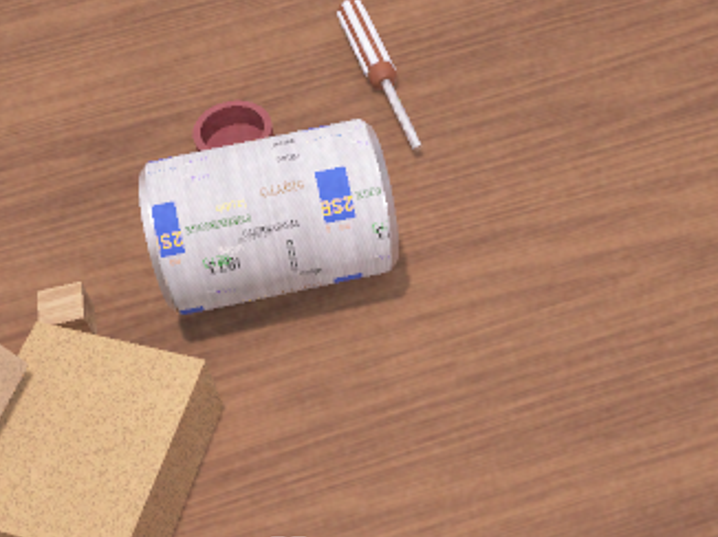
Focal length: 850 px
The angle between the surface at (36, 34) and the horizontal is 0 degrees.
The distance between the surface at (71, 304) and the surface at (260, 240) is 10.4 cm.
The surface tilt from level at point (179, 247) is 47 degrees.
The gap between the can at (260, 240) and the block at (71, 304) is 4.1 cm.
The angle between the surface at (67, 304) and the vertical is 90 degrees.
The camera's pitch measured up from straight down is 36 degrees.
